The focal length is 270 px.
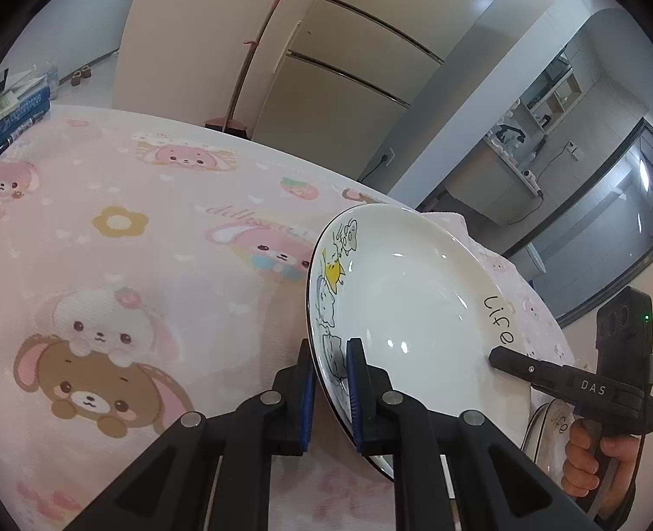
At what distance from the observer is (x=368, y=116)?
0.915m

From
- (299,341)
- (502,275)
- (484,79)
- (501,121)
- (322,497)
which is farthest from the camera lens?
(501,121)

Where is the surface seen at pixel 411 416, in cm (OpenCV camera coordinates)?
(2.5, 4.5, 6.6)

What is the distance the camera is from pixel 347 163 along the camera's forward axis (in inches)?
43.59

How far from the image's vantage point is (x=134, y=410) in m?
0.073

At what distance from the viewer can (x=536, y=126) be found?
4.456 feet

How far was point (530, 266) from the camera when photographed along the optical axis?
1.948 meters

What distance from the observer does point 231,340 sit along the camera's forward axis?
0.371 ft

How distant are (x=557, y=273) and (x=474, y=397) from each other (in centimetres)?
378.7

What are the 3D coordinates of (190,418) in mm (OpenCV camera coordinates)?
(-42, 46, 63)

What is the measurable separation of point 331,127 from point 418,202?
0.745 m

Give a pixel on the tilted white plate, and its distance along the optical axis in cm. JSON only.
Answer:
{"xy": [410, 315], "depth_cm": 17.3}

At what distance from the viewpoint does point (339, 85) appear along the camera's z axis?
0.794m

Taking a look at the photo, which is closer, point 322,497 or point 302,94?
point 322,497

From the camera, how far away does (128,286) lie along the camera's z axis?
0.101 m

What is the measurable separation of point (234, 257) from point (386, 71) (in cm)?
97.3

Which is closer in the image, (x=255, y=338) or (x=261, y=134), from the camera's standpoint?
(x=255, y=338)

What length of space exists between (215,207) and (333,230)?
7.6cm
